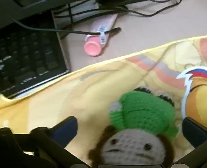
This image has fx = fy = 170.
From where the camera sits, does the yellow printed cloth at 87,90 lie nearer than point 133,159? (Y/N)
N
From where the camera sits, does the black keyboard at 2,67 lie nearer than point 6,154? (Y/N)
N
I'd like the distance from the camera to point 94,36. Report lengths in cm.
around 25.2 cm
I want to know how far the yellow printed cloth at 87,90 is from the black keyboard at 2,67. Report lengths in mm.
around 148 mm
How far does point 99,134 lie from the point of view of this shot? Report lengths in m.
around 0.188 m
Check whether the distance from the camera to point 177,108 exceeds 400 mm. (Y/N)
N
